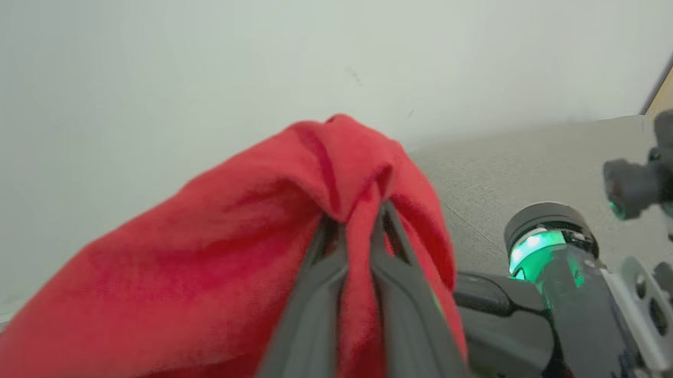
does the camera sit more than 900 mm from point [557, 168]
no
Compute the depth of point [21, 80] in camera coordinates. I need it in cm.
Depth: 42.6 cm.
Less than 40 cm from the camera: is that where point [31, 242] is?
no
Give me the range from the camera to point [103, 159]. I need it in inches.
Maybe 20.5 in.
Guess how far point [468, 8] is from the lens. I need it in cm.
70.4 cm or so.
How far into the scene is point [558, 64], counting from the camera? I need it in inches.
Approximately 37.4 in.
